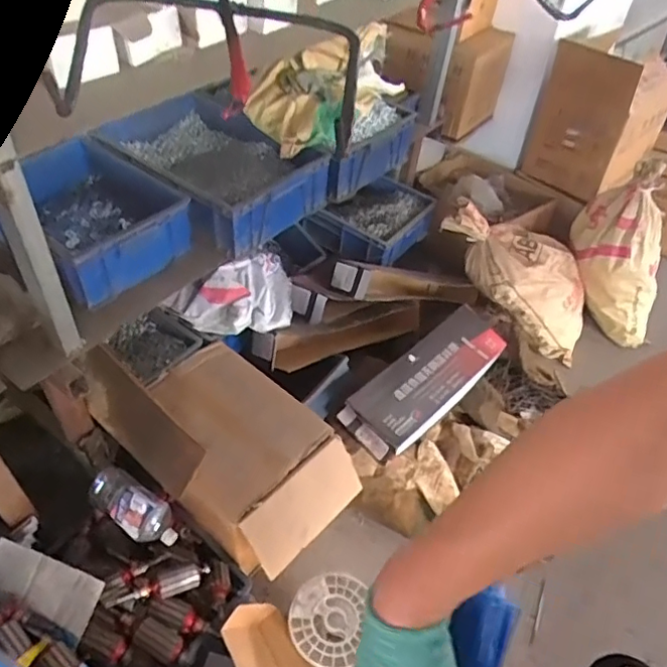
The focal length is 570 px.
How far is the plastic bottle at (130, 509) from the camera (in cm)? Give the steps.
Endpoints: (93, 480), (165, 532)
Actual size ≈ 19.9 cm
Size in pixels = √((165 - 93)² + (532 - 480)²) = 89 px
Depth = focal length · actual size / size in pixels = 570 · 19.9 / 89 = 127.4 cm
